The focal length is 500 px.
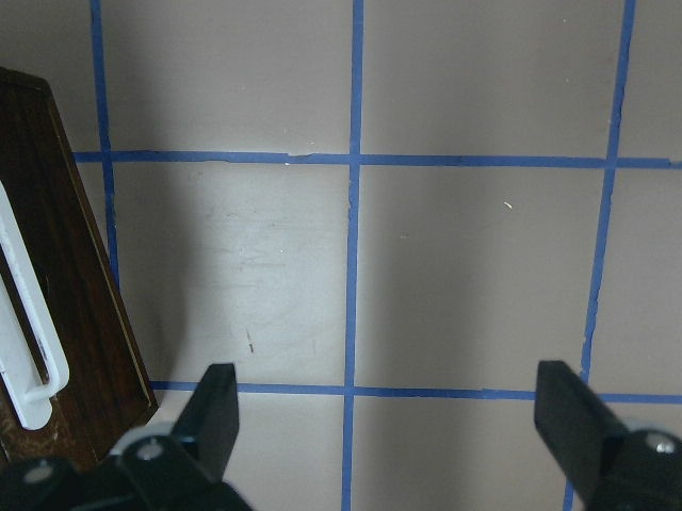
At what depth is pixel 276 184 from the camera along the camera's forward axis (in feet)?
1.56

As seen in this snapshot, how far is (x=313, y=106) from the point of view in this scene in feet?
1.50

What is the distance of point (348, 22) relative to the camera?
0.44 metres

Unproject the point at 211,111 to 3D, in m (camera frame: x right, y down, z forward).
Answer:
(-0.128, -0.132, 0.462)

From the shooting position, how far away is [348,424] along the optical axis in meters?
0.53

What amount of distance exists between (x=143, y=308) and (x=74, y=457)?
0.524 feet

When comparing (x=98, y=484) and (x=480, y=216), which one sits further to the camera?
(x=480, y=216)

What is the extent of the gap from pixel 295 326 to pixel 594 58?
0.37 metres

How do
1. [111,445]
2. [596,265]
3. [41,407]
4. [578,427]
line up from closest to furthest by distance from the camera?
[578,427], [41,407], [111,445], [596,265]

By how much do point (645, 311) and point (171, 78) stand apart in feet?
1.66

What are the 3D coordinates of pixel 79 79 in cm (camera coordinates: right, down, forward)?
(-25.0, -16.1, 45.9)

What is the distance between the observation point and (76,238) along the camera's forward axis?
0.44 m

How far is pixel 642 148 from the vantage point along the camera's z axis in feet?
1.50

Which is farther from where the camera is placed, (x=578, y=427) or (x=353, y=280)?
(x=353, y=280)

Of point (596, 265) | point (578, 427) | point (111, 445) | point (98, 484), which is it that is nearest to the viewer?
point (98, 484)

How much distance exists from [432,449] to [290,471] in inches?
6.10

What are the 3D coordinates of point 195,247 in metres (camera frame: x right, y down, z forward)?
(-0.151, -0.006, 0.490)

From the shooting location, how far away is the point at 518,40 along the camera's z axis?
44.0 cm

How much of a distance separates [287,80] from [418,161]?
0.14 m

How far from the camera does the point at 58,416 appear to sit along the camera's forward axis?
37.4 centimetres

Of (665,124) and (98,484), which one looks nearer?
(98,484)

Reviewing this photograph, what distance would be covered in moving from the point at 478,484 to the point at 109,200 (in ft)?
1.58

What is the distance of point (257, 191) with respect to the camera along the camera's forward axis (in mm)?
476
